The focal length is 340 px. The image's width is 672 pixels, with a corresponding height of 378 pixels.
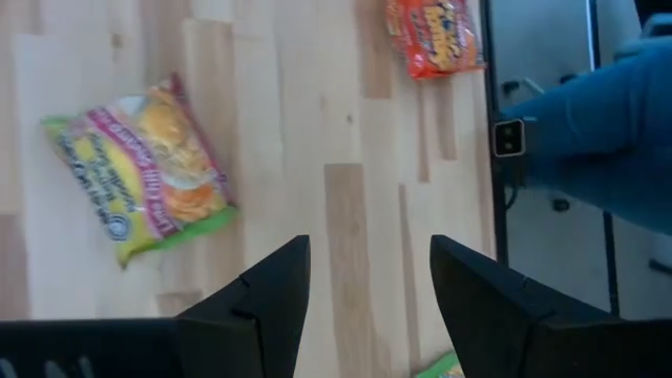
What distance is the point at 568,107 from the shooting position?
0.771 m

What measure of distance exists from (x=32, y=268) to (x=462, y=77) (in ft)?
1.623

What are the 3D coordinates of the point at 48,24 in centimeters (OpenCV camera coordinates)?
(-24.8, -14.3, 28.7)

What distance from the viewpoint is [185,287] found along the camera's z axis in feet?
1.046

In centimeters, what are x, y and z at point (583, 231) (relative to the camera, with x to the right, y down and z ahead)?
(122.8, 19.6, 169.5)

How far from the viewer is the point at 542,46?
1.621m

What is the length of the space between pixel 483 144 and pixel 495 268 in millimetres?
408

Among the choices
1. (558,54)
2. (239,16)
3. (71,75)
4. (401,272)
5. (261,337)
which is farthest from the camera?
(558,54)

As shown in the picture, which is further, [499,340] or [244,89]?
[244,89]

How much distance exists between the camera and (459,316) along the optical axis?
0.281 ft

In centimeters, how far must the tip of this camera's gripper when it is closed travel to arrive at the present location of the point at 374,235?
28.4

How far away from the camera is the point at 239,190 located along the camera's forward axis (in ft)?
1.113

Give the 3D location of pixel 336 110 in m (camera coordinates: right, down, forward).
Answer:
(-0.003, -0.091, 0.378)

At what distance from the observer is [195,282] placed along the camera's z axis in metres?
0.322

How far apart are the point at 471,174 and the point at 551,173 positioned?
1.976ft

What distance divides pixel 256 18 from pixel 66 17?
0.164 m

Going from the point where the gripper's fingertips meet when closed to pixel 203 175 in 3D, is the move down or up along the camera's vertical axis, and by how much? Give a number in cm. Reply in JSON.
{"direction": "up", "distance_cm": 3.3}

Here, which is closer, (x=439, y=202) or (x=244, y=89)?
(x=244, y=89)

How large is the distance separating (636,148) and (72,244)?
90.3 cm

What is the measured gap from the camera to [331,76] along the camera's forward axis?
0.378 metres

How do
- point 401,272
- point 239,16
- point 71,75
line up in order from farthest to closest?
point 401,272
point 239,16
point 71,75

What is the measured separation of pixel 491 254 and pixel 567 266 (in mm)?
1536

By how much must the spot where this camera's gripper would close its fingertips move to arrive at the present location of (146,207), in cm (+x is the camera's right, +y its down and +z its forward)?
(-17.0, -0.7, 17.1)

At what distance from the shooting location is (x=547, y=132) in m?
0.831

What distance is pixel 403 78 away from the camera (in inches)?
16.16

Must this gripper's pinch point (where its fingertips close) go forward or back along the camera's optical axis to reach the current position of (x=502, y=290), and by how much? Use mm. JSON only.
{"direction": "back", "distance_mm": 41}
